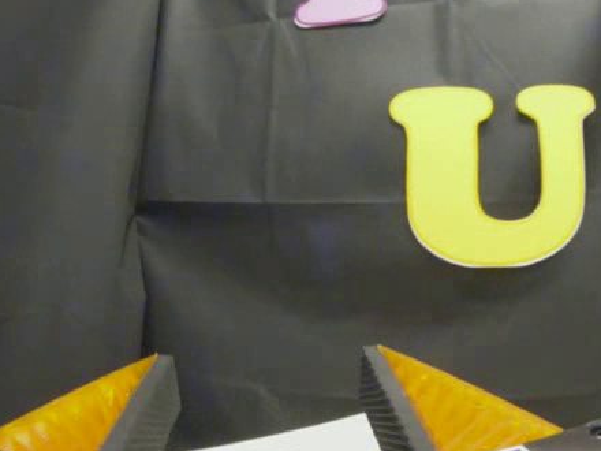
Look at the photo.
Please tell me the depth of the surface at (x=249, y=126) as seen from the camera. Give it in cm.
84.2

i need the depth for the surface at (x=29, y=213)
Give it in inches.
25.7

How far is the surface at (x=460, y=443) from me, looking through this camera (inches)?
3.5

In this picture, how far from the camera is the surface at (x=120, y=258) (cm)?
86.2

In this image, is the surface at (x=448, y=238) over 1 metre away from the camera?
nope

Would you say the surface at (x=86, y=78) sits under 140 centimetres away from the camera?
yep

